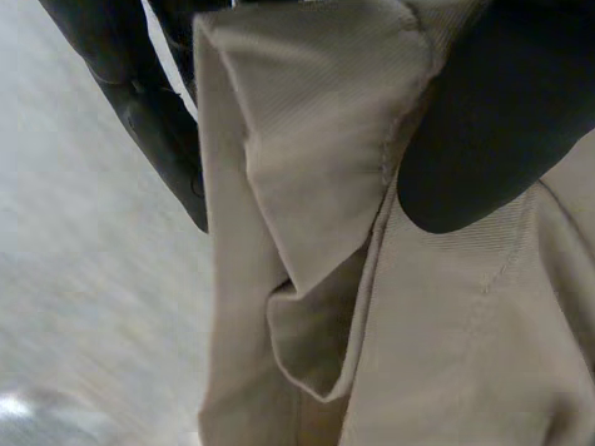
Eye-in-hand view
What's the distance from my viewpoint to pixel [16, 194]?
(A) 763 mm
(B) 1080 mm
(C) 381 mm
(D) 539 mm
(D) 539 mm
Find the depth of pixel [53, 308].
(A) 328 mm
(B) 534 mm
(B) 534 mm
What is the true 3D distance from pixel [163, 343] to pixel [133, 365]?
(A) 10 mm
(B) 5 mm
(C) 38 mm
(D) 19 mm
(C) 38 mm
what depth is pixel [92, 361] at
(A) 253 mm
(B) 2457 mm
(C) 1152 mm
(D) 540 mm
(D) 540 mm
